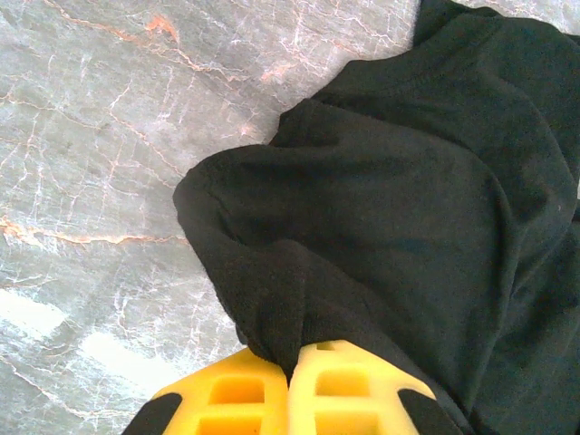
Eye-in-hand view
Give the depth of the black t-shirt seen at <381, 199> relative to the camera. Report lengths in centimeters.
25.9
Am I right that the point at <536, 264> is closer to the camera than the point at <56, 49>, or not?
No
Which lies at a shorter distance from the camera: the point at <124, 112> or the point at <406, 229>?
point at <124, 112>
